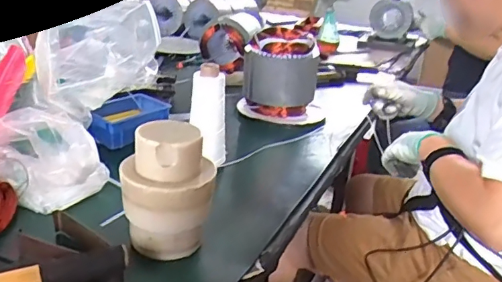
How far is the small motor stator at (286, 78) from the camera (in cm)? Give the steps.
Endpoints: (281, 25), (281, 117)
Physical size ≈ 19.8 cm
Size in pixels = 117 - 25 = 92 px
Focal length ≈ 510 px
Distance from the camera = focal length × physical size / size in pixels = 510 × 19.8 / 92 = 109.8 cm
